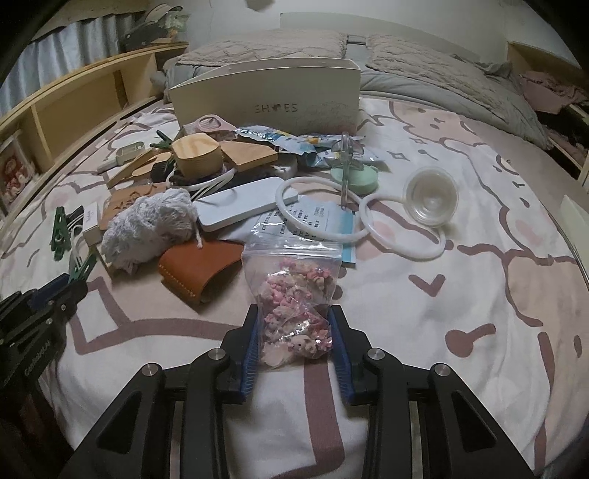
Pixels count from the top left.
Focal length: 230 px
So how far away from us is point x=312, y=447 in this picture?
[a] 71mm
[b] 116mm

a

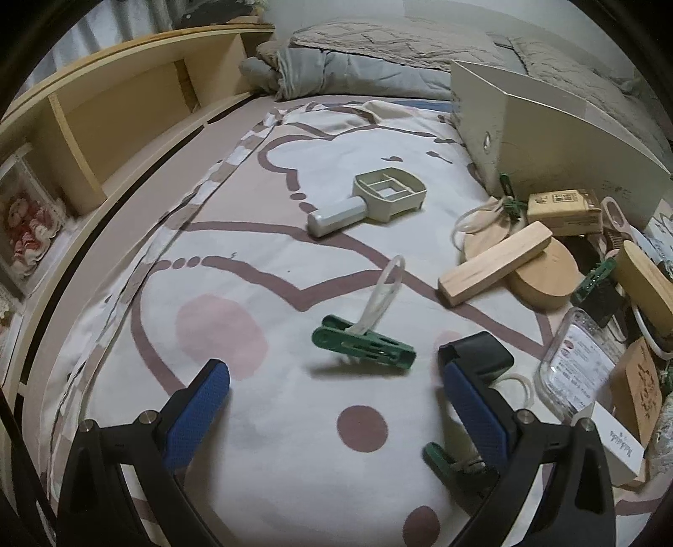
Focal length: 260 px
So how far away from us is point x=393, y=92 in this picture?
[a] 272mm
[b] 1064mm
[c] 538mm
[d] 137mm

c

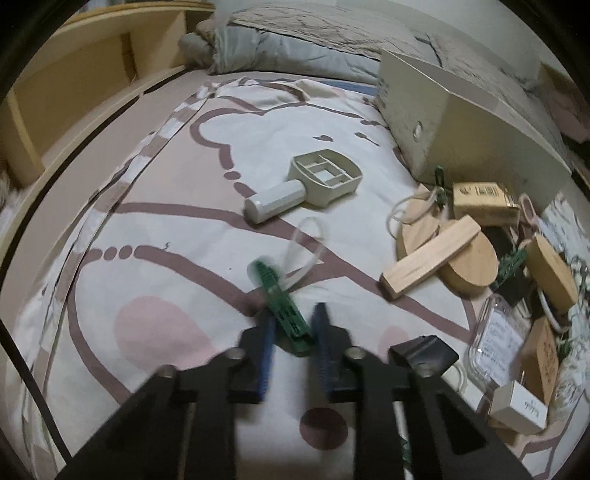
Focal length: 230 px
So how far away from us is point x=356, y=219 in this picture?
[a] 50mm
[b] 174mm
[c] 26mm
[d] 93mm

b

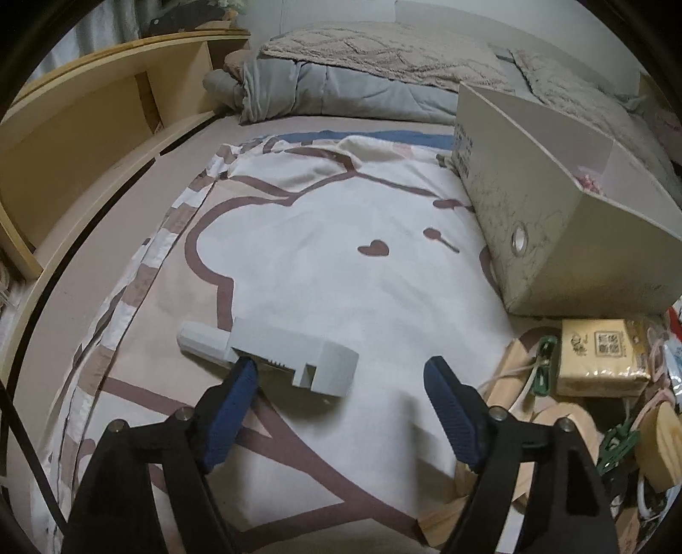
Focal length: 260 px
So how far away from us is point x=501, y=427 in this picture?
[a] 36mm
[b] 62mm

b

